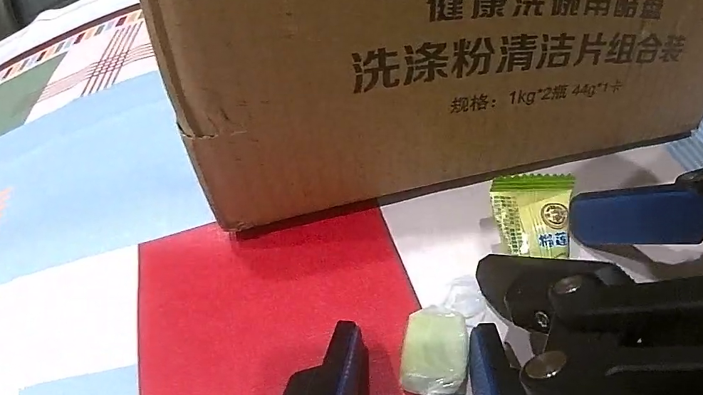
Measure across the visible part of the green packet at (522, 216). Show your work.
Physical size ≈ 2.5 cm
Edge pixels: (493, 216), (568, 216)
Size in pixels = 568 − 493 = 75 px
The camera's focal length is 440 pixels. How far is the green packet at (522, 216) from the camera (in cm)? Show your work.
Distance from the camera = focal length × physical size / size in pixels = 440 × 2.5 / 75 = 14.7 cm
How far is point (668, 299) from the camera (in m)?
0.064
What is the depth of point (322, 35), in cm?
10.3
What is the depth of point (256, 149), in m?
0.123
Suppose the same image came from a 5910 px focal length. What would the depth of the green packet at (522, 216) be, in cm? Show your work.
Distance from the camera = focal length × physical size / size in pixels = 5910 × 2.5 / 75 = 197.0 cm
